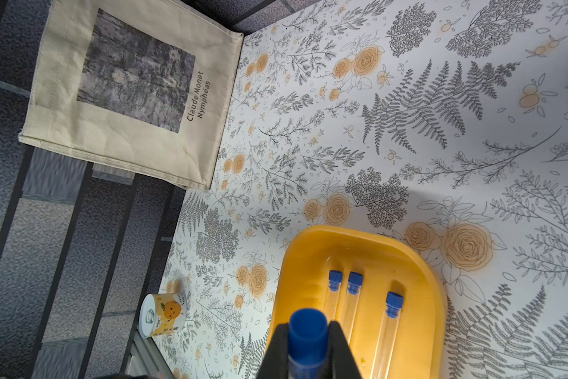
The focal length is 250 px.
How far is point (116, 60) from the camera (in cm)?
46.4
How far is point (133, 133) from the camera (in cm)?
49.6
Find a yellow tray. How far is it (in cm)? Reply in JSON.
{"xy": [324, 249], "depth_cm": 29.6}
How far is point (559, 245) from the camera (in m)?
0.189
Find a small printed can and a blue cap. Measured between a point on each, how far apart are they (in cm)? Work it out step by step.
Small printed can: at (162, 314), depth ≈ 48.2 cm
Blue cap: at (306, 323), depth ≈ 8.6 cm
Gap in the image plane ≈ 32.4 cm
Depth gap = 48.2 − 8.6 = 39.6 cm
Distance = √(gap in the image plane² + depth gap²) = √(32.4² + 39.6²) = 51.2 cm
